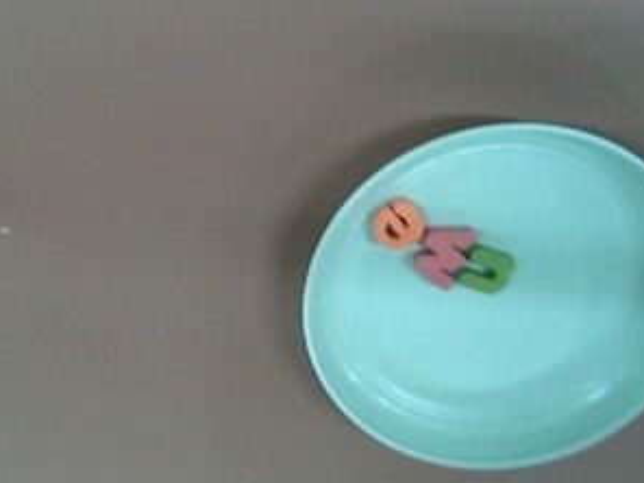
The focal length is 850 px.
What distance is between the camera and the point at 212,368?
48.2 cm

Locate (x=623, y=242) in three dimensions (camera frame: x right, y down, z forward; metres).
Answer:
(0.151, 0.000, 0.449)

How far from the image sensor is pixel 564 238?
0.450 metres

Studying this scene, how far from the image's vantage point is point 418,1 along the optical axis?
0.401 m

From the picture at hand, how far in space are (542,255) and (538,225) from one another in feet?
0.059

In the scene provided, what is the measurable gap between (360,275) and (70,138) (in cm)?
16.7

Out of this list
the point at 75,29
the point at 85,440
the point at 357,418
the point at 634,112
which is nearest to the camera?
the point at 75,29

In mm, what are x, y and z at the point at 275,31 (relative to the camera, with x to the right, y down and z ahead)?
(-23, -101, 404)

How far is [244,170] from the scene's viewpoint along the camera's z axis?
17.04 inches

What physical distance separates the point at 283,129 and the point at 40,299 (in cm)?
16.9

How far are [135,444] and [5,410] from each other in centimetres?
8.2

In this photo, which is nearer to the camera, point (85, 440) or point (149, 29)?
point (149, 29)

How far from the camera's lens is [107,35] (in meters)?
0.401

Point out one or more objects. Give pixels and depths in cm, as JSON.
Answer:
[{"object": "green plate", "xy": [553, 355], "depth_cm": 47.9}]

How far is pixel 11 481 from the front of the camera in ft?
1.686

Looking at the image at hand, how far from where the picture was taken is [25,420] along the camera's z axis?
495mm

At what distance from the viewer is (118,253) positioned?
450 millimetres

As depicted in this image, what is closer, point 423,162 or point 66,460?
point 423,162
